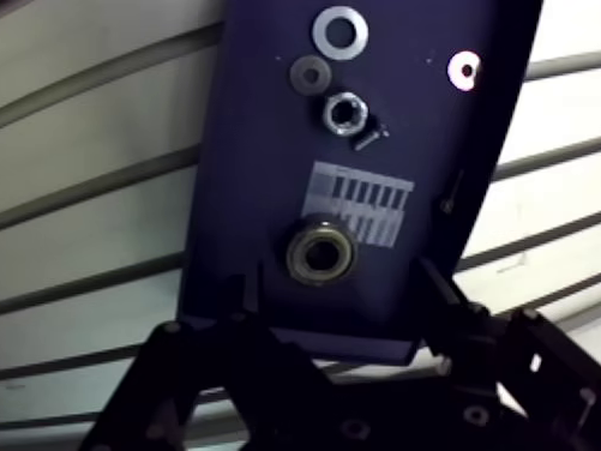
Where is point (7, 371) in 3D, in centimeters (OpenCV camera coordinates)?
(-19.9, 10.1, 25.8)

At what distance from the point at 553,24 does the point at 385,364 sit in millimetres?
198

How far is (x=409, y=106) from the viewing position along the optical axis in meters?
0.200

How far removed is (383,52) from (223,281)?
0.440 feet

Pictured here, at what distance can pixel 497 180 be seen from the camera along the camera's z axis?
23.1 cm

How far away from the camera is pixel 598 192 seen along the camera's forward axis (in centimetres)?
24.1

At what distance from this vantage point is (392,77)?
0.635ft

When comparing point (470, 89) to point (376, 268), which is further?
point (376, 268)

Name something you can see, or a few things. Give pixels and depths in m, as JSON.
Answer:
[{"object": "tray", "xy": [256, 180], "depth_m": 0.207}, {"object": "bearing", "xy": [322, 257], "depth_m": 0.221}, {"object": "pale label", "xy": [370, 204], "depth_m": 0.218}, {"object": "large washer", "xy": [342, 31], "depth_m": 0.181}]

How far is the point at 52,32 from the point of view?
0.170 meters

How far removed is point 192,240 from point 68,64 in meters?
0.098

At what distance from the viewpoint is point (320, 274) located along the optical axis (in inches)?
8.57

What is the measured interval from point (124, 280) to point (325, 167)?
122 mm

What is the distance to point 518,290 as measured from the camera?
10.39 inches

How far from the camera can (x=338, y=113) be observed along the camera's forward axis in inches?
7.52

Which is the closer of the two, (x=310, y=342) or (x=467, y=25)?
(x=467, y=25)

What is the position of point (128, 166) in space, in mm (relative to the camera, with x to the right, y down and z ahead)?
(-81, -29, 208)

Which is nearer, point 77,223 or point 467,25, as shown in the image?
point 467,25
